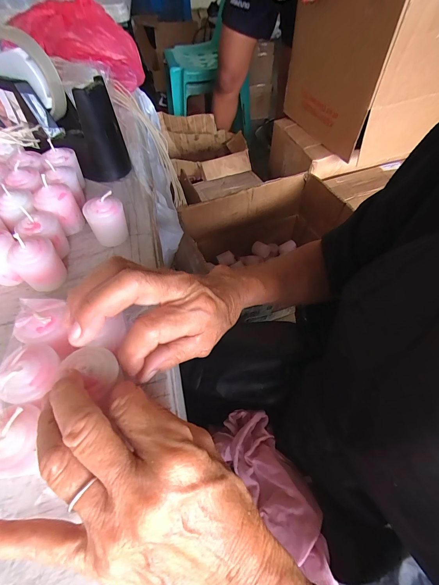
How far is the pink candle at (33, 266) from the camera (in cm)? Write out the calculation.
Edge pixels: (8, 262), (63, 262)
True span ≈ 4.9 cm
Span in pixels = 63 - 8 = 55 px
Focal length ≈ 290 px
Distance from the camera = focal length · true span / span in pixels = 290 · 4.9 / 55 = 25.8 cm
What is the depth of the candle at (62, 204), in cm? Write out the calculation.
Edge pixels: (38, 188), (83, 228)
True span ≈ 6.3 cm
Span in pixels = √((83 - 38)² + (228 - 188)²) = 60 px
Distance from the camera = focal length · true span / span in pixels = 290 · 6.3 / 60 = 30.4 cm
